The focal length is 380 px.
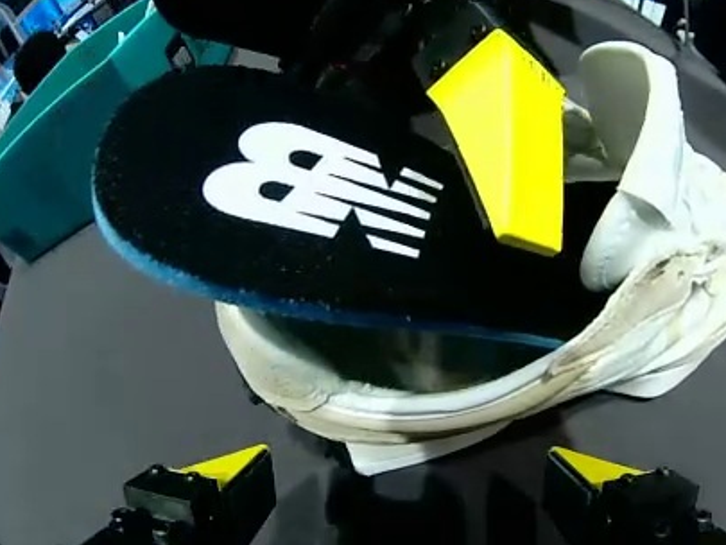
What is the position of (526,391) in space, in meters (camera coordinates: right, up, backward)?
(0.043, -0.032, -0.091)

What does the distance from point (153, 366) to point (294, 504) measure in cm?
13.6

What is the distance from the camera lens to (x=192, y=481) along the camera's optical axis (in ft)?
0.232

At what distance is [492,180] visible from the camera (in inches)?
2.59

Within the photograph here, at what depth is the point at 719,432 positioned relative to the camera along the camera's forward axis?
123 mm

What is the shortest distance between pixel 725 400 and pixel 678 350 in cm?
8.9

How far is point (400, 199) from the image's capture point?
79 millimetres

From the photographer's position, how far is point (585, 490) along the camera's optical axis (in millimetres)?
70

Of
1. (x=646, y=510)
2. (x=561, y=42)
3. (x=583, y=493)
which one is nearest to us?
(x=646, y=510)

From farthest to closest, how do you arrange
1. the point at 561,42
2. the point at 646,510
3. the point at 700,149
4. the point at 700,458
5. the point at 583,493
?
the point at 561,42 > the point at 700,149 > the point at 700,458 > the point at 583,493 > the point at 646,510

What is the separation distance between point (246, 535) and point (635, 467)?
0.578 ft

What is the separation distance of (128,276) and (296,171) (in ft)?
0.921

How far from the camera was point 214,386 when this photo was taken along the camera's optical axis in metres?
0.209

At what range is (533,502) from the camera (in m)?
0.140

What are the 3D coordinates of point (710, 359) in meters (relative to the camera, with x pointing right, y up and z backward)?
(0.195, -0.044, -0.143)

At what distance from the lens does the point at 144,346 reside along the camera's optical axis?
23.7 cm

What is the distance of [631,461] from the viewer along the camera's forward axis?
0.134 meters

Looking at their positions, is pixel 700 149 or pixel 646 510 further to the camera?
pixel 700 149

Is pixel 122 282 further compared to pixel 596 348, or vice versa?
pixel 122 282

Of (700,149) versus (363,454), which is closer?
(363,454)

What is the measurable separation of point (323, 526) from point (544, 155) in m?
0.184

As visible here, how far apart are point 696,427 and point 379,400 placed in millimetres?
179

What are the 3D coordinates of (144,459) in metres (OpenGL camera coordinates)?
(-0.149, -0.114, -0.197)
